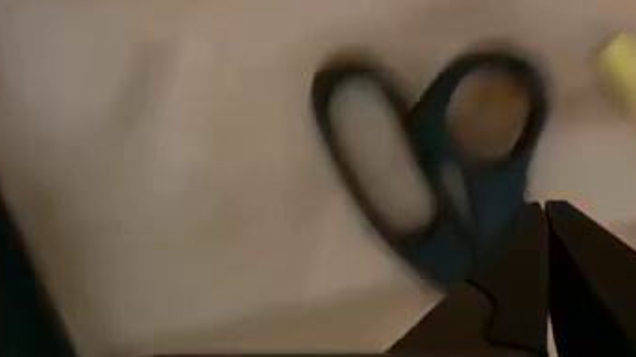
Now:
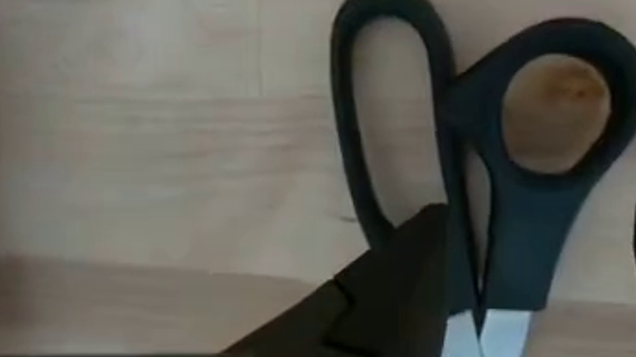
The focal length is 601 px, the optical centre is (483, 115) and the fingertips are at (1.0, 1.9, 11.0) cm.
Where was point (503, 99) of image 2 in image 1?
[447, 117]
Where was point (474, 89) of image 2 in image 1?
[426, 115]
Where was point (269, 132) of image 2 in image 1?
[286, 191]
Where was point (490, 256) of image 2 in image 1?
[477, 230]
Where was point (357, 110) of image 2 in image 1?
[347, 157]
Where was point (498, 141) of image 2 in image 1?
[455, 148]
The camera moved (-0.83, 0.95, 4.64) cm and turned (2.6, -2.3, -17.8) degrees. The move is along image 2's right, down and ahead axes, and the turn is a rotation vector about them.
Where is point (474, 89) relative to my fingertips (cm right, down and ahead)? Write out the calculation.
Match in image 1: (426, 115)
Lens distortion: small
With the camera's turn undone = (426, 115) rotated by (-2.6, 2.3, 17.8) degrees = (448, 128)
Shift in y = 128 - 89 = 39 px
Pixels from centre = 128 - 115 = 13 px
Depth = (focal length * move down - pixels from centre * move ahead) / shift = (601 * 0.95 - 13 * 4.64) / 39 = (570.95 - 60.32) / 39 = 510.63 / 39 = 13.1 cm
Right of the camera = (x - centre x) * depth / focal length = (474 - 483) * 13.1 / 601 = -0.2 cm
Down from the camera = (y - centre y) * depth / focal length = (89 - 115) * 13.1 / 601 = -0.6 cm
Offset = (right, down, depth) - fingertips = (-0.2, -0.6, 13.1) - (1.0, 1.9, 11.0) = (-1.2, -2.5, 2.1) cm
Between the fingers? no
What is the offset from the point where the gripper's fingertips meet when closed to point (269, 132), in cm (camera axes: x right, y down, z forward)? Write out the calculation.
Match in image 1: (286, 191)
Lens distortion: small
With the camera's turn undone = (286, 191) rotated by (-2.6, 2.3, 17.8) degrees = (293, 157)
Shift in y = 157 - 132 = 25 px
Pixels from centre = 157 - 115 = 42 px
Depth = (focal length * move down - pixels from centre * move ahead) / shift = (601 * 0.95 - 42 * 4.64) / 25 = (570.95 - 194.88) / 25 = 376.07 / 25 = 15.0 cm
Right of the camera = (x - centre x) * depth / focal length = (269 - 483) * 15.0 / 601 = -5.3 cm
Down from the camera = (y - centre y) * depth / focal length = (132 - 115) * 15.0 / 601 = 0.4 cm
Offset = (right, down, depth) - fingertips = (-5.3, 0.4, 15.0) - (1.0, 1.9, 11.0) = (-6.3, -1.5, 4.0) cm
Between the fingers? no
